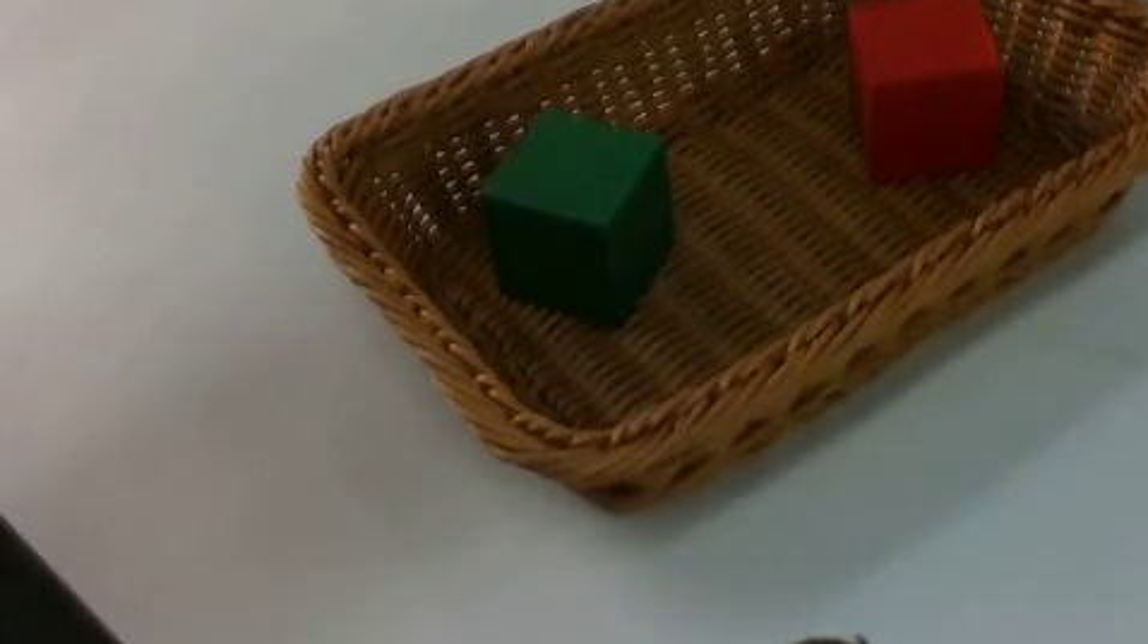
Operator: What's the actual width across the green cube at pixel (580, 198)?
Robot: ~7.1 cm.
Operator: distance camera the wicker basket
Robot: ~53.3 cm.
